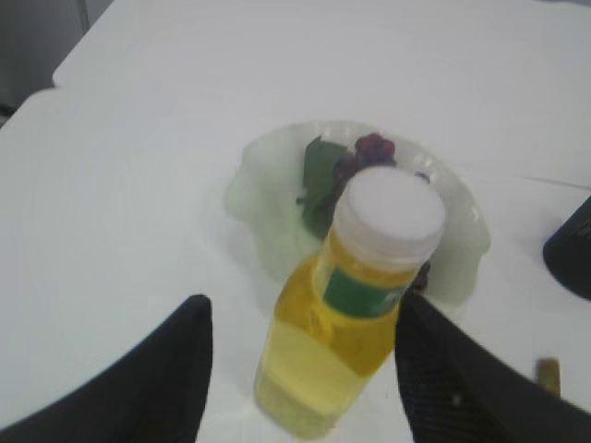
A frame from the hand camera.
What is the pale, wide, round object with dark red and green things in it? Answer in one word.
Bowl

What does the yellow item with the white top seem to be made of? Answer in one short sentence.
It seems to be made of plastic.

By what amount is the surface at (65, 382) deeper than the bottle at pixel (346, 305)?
0.101m

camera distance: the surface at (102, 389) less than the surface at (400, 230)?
yes

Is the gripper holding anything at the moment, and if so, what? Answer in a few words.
Nothing, it looks open.

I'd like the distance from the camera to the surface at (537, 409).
0.069m

